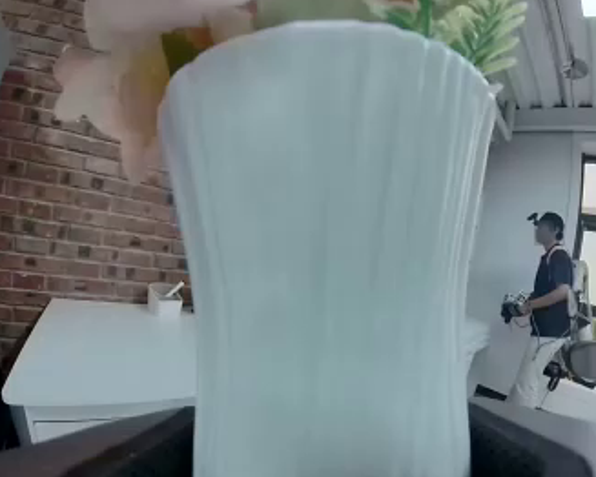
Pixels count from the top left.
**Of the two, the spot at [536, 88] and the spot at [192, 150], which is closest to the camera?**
spot at [192, 150]

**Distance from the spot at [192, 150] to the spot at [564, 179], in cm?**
312.3

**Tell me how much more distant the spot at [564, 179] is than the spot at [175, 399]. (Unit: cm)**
142.3

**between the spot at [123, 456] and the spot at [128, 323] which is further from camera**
spot at [128, 323]

